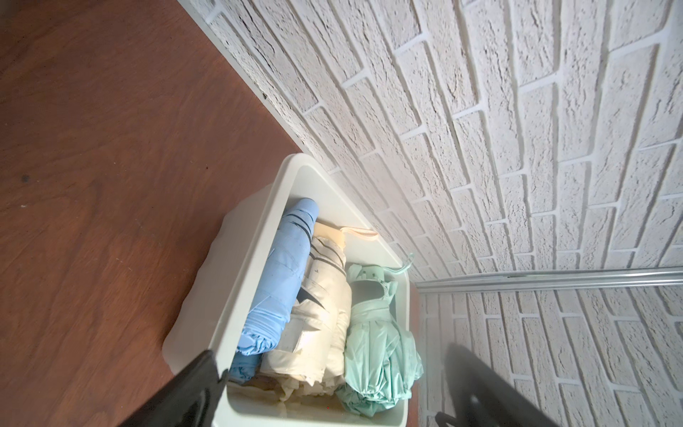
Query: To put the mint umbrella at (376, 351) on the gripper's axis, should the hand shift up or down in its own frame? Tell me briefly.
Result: Move down.
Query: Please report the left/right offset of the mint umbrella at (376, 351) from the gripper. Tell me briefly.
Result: 5.1 centimeters right, approximately.
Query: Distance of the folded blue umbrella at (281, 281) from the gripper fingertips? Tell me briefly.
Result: About 11.1 centimeters.
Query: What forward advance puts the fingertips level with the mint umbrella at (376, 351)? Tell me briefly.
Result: 13.6 centimeters more.
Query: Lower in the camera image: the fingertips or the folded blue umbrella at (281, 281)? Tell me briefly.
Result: In the camera image, the fingertips appear lower than the folded blue umbrella at (281, 281).
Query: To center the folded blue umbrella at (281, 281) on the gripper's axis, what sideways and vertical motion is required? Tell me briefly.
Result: Move the gripper 4.5 centimeters left and 4.3 centimeters down.
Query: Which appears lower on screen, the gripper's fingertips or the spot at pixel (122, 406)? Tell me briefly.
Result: The spot at pixel (122, 406) is lower in the 2D image.
